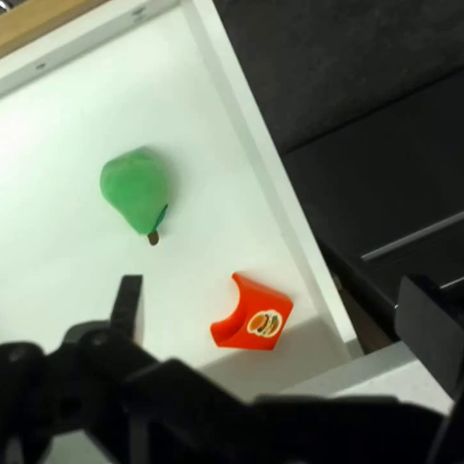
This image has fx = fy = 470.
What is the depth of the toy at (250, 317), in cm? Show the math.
Physical span: about 7.7 cm
Opposite edges: (238, 348), (265, 285)
Span in pixels = sqrt((265 - 238)^2 + (348 - 285)^2) = 69 px
Distance = focal length * physical span / span in pixels = 470 * 7.7 / 69 = 52.4 cm
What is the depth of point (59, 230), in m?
0.50
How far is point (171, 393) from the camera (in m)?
0.09
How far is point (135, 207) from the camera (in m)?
0.44
